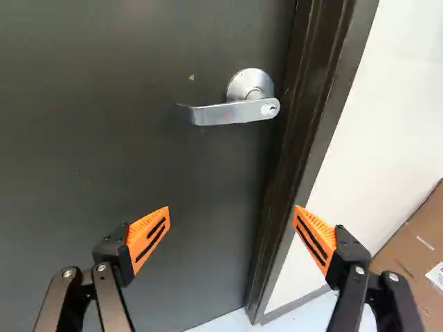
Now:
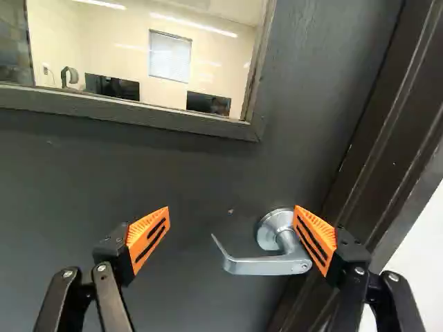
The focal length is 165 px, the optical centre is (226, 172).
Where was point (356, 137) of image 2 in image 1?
out of view
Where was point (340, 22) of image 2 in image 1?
out of view
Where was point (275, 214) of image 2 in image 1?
[240, 73]
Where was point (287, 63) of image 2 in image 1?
out of view
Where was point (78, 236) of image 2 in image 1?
[37, 130]
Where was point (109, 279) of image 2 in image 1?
on the gripper
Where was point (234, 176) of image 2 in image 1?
[183, 25]
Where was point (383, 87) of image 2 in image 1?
out of view
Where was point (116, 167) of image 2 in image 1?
[46, 28]
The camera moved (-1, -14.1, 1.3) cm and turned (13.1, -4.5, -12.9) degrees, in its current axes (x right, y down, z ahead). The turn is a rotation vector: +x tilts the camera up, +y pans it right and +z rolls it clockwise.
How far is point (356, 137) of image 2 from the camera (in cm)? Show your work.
Same point in image 1: out of view, so can't triangulate
Estimated depth ≈ 21.9 cm
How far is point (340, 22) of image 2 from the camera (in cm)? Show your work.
Same point in image 1: out of view, so can't triangulate
Estimated depth ≈ 17.7 cm
